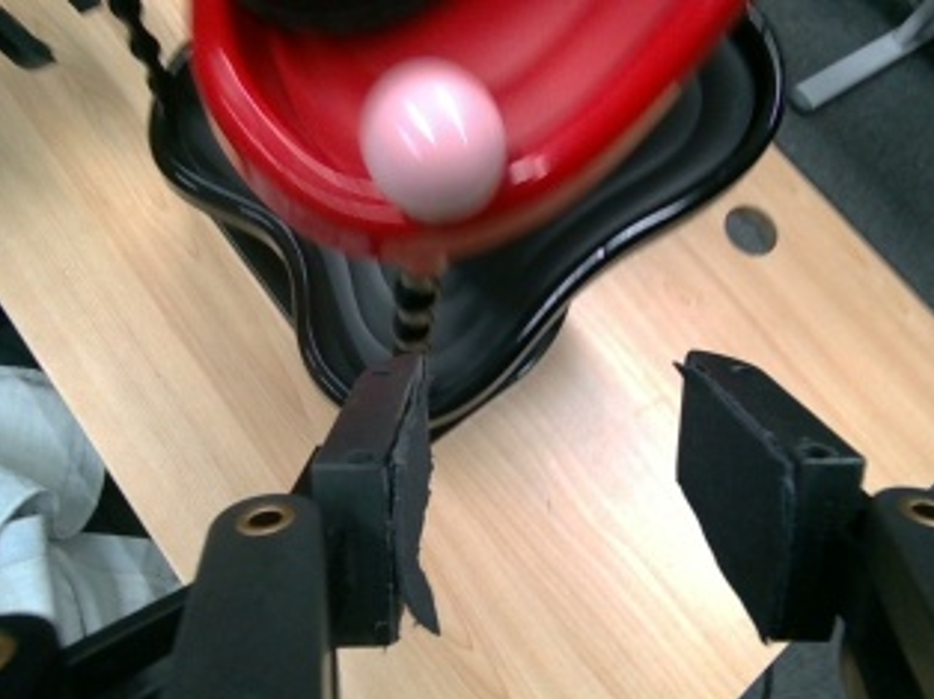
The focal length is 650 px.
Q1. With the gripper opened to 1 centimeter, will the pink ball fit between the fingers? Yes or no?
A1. no

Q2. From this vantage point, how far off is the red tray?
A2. Looks like 16.3 centimeters.

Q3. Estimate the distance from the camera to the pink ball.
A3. Around 13.4 centimeters.

